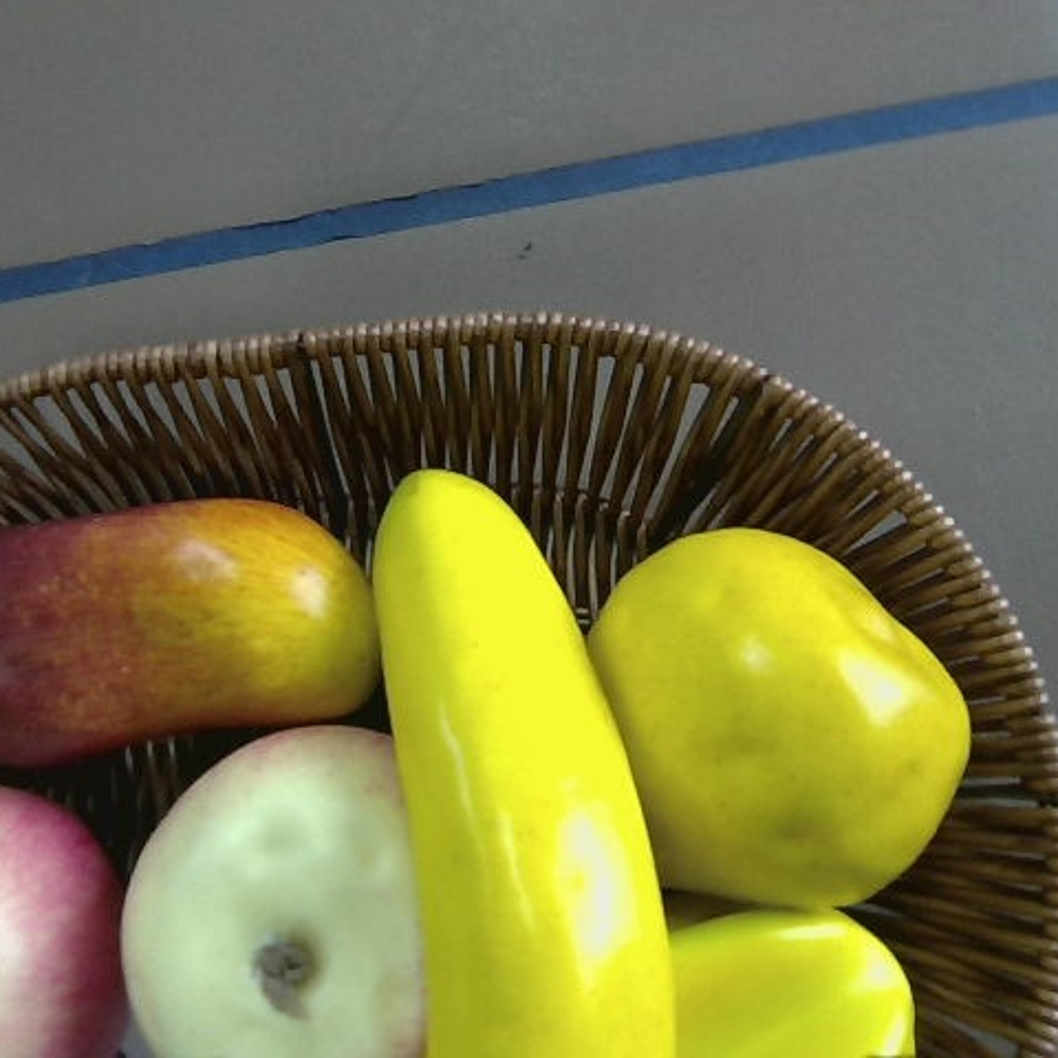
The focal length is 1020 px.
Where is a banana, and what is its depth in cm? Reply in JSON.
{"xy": [547, 964], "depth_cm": 16.2}
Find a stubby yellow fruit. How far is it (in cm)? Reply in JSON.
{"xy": [799, 737], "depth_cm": 18.1}
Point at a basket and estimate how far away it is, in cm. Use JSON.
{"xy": [627, 435], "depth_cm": 24.7}
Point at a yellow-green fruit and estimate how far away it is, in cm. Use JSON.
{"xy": [774, 981], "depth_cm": 19.1}
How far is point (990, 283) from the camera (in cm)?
26.5
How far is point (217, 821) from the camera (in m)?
0.20
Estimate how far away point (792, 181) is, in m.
0.28
